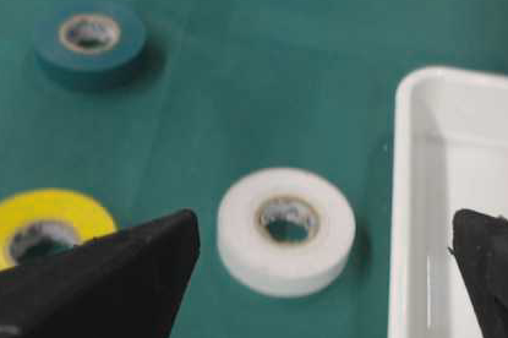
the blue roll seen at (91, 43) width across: 7 centimetres.
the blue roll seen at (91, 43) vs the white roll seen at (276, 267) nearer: The white roll.
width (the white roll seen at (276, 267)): 8 centimetres.
